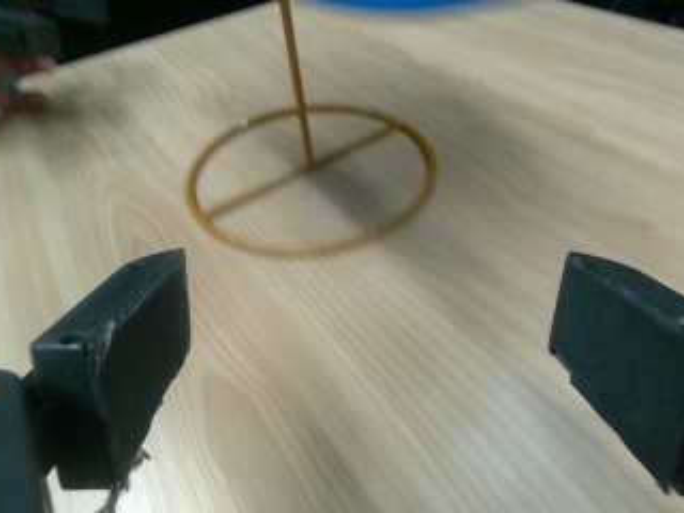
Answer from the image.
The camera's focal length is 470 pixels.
(1) Quick one: depth of the rod located at <293, 73> in m?
Solution: 0.257 metres
(2) In this picture, how far from the camera is the spot at <420, 409> in m?
Solution: 0.181 metres
(3) Estimate the distance between the camera and the spot at <261, 28>. Measure in m.
Solution: 0.496 metres
